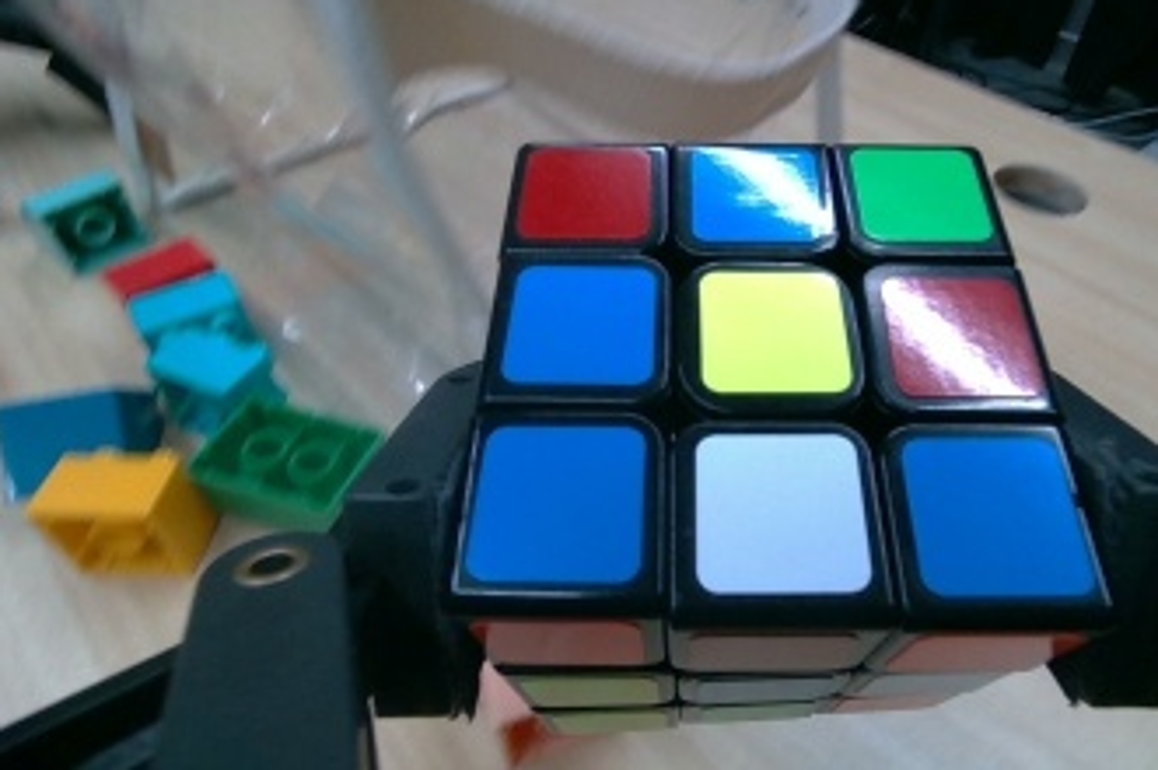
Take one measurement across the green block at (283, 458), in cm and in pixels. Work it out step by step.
True size ≈ 3.3 cm
Endpoints: (266, 519), (297, 411)
Size in pixels = √((297 − 266)² + (519 − 411)²) = 112 px
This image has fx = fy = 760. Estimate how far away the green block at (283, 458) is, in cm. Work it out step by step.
Distance = focal length × true size / size in pixels = 760 × 3.3 / 112 = 22.4 cm
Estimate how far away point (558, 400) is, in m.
0.07
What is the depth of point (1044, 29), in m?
2.00
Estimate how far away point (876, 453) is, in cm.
6.8
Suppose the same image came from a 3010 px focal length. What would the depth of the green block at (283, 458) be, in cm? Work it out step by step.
Distance = focal length × true size / size in pixels = 3010 × 3.3 / 112 = 88.7 cm
